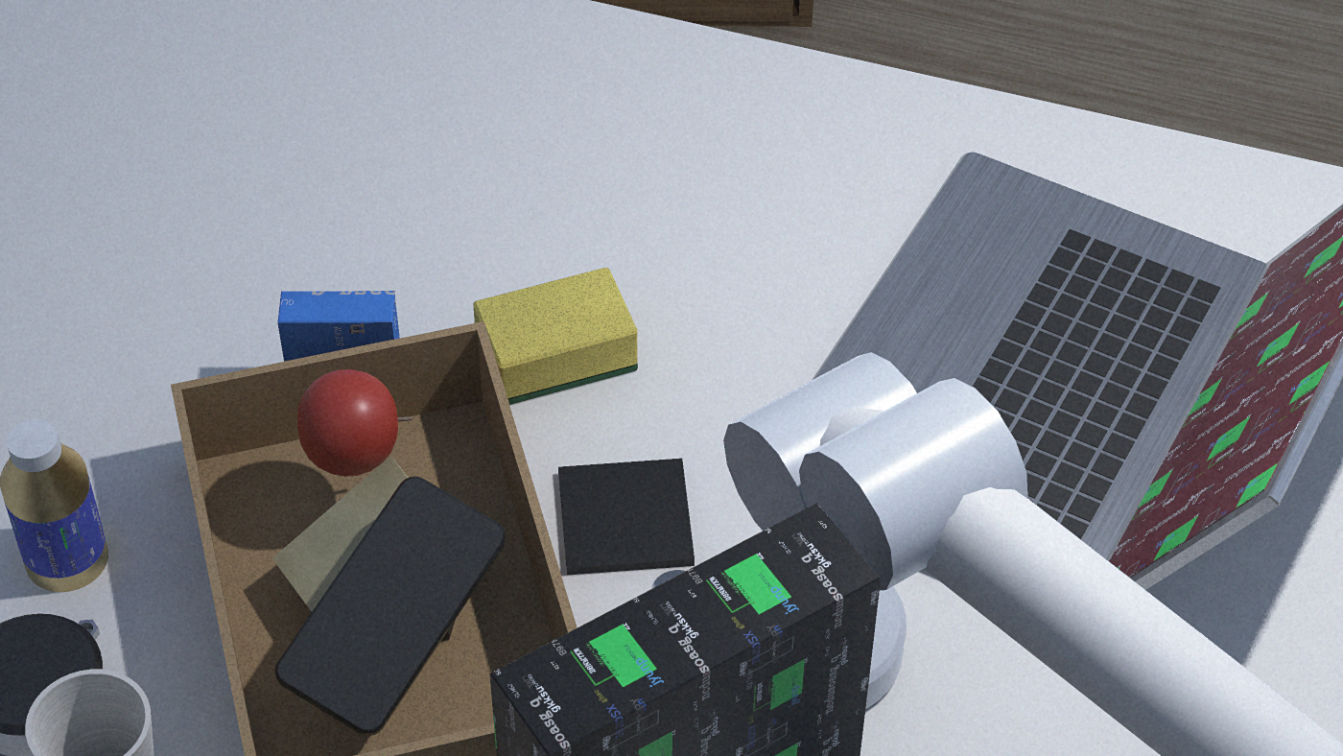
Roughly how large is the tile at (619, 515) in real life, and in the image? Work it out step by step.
Physical size ≈ 7.9 cm
Edge pixels: (562, 520), (688, 511)
Size in pixels = √((688 − 562)² + (520 − 511)²) = 126 px
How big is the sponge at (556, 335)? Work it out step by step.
Physical size ≈ 9.4 cm
Edge pixels: (494, 352), (631, 315)
Size in pixels = √((631 − 494)² + (352 − 315)²) = 142 px
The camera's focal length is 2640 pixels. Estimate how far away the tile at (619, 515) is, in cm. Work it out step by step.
Distance = focal length × physical size / size in pixels = 2640 × 7.9 / 126 = 165.5 cm
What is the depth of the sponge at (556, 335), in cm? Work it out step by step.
Distance = focal length × physical size / size in pixels = 2640 × 9.4 / 142 = 174.8 cm
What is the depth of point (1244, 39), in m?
3.208
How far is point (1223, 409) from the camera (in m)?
1.636
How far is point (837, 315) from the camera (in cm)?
178.1
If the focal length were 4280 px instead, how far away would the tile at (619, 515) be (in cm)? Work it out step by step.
Distance = focal length × physical size / size in pixels = 4280 × 7.9 / 126 = 268.3 cm
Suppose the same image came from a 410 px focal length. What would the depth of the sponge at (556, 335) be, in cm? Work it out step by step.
Distance = focal length × physical size / size in pixels = 410 × 9.4 / 142 = 27.1 cm
